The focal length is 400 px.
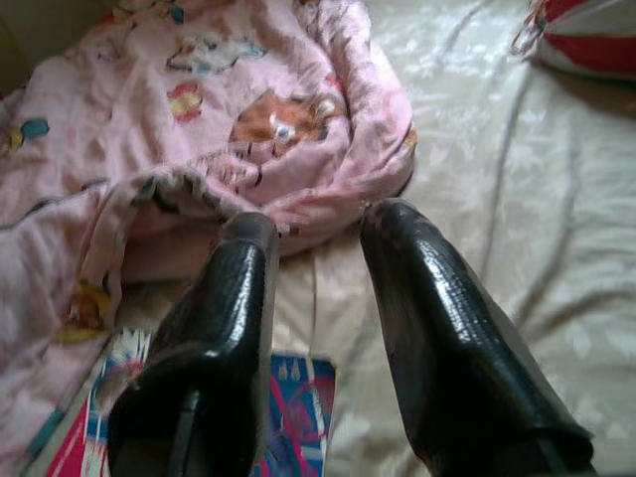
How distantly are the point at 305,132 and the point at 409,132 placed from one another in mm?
149

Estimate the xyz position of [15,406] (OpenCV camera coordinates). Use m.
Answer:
(-0.252, 0.144, 0.339)

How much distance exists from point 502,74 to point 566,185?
0.314 m

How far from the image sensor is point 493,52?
0.783 meters

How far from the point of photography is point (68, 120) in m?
0.649

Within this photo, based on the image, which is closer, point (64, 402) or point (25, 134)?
point (64, 402)

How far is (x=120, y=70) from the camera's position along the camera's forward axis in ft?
2.552

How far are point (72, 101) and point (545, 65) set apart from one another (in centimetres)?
85.2

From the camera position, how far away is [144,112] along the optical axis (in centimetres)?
66.4

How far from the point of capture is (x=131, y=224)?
1.285 feet

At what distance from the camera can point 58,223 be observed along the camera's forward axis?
0.400m

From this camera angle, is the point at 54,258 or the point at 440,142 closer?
the point at 54,258

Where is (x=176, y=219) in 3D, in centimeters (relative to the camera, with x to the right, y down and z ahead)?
(-14.7, -1.8, 42.8)

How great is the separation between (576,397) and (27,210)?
644 mm

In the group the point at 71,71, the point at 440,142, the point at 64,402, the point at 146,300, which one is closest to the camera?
the point at 64,402

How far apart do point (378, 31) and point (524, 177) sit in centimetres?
55.7

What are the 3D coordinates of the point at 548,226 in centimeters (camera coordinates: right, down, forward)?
(27.5, -1.2, 46.2)

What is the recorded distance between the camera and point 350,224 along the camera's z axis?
0.473 m

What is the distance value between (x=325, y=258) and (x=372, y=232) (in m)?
0.357

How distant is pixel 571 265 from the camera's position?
42.3 centimetres

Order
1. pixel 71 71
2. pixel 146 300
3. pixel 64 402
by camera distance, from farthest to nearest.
pixel 71 71 > pixel 146 300 > pixel 64 402

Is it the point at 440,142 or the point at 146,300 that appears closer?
the point at 146,300

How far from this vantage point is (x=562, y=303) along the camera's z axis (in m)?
0.392
